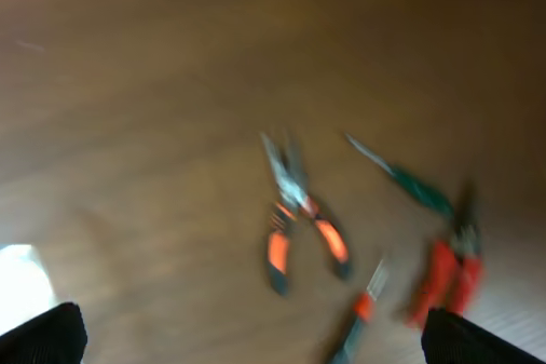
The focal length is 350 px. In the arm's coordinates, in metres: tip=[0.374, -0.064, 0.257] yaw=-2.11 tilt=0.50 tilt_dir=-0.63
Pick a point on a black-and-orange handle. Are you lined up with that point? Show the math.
Black-and-orange handle: pixel (283, 219)
Spot straight below the gripper: (241, 244)
Gap right in the picture ~ 0.044 m
Gap up in the picture ~ 0.026 m
Picture right, in the arm's axes = (cos(yaw), sin(yaw)) = (cos(-2.11), sin(-2.11)) = (-0.513, -0.858)
Picture up, in the arm's axes = (-sin(yaw), cos(yaw)) = (0.858, -0.513)
Move = gap right * picture right + gap up * picture up = 0.044 * (-0.513, -0.858) + 0.026 * (0.858, -0.513) = (0.000, -0.051) m
Target = tip + move = (0.374, -0.064) + (0.000, -0.051) = (0.374, -0.115) m
Length of the move = sqrt(0.000**2 + (-0.051)**2) = 0.051 m
Lined up (within 0.02 m)? 0.051 >= 0.02, so no
